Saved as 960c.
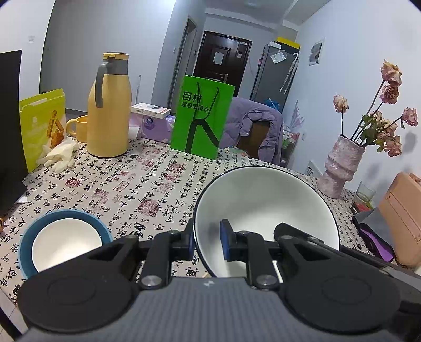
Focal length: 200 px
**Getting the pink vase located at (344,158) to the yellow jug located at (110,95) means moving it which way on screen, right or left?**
left

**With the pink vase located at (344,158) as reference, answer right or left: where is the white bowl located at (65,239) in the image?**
left

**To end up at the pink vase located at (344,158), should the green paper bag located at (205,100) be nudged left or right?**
right

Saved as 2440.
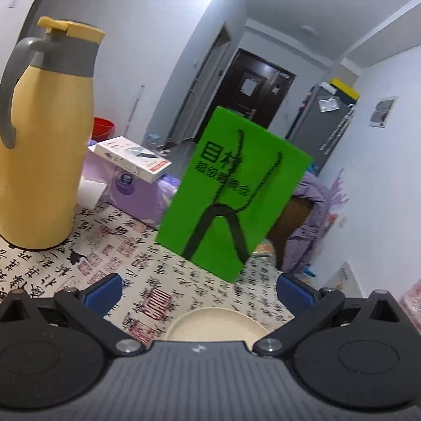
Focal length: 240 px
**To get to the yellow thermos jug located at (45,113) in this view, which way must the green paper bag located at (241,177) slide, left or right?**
left

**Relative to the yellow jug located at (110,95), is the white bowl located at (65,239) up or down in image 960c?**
down

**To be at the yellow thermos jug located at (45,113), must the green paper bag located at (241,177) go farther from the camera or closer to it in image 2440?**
closer

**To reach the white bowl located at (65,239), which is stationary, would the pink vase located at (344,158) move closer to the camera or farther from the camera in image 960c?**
closer

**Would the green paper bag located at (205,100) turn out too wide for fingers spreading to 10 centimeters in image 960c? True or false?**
true

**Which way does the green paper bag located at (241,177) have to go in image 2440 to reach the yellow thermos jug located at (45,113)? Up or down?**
up

